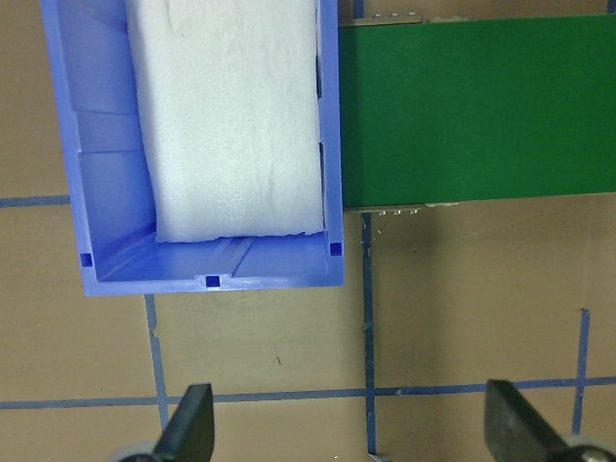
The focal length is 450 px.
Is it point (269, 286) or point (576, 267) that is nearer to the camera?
point (269, 286)

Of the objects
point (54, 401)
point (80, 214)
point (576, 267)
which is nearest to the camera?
point (80, 214)

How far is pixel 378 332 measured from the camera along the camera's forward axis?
1.624 ft

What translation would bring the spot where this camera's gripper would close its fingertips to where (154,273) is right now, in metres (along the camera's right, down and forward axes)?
(-0.139, -0.024, 0.202)

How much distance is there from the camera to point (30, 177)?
462mm

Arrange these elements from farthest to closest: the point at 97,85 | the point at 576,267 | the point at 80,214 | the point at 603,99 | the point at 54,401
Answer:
the point at 54,401 > the point at 576,267 > the point at 603,99 > the point at 97,85 > the point at 80,214

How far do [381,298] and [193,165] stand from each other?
0.790 feet

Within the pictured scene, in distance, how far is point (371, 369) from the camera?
50.4 centimetres

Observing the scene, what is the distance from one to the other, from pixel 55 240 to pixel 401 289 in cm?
37.5

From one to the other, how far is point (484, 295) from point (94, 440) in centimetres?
48.0

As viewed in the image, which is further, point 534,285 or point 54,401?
point 54,401

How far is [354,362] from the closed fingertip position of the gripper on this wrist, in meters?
0.356

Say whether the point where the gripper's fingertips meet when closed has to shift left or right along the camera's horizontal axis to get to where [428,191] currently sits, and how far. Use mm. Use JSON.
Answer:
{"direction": "right", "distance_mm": 91}

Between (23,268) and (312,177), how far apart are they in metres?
0.330

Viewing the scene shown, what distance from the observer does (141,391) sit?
0.512 meters

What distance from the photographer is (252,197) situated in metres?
0.434

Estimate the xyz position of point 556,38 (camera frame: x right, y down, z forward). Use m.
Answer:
(0.204, -0.162, 0.369)

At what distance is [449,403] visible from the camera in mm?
513

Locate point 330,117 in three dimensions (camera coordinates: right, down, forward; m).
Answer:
(0.014, -0.081, 0.316)

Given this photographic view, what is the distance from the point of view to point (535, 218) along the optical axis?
0.468 metres

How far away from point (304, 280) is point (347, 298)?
15.9cm

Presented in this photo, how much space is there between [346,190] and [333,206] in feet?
0.215

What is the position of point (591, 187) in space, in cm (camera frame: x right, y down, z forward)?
(24.6, -4.0, 39.0)

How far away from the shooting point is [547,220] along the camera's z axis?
18.46 inches

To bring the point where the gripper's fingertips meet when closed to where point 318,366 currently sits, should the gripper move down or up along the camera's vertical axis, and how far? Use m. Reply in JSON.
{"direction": "down", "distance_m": 0.093}

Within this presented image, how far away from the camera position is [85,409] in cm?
51.8

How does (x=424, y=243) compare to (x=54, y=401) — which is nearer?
(x=424, y=243)
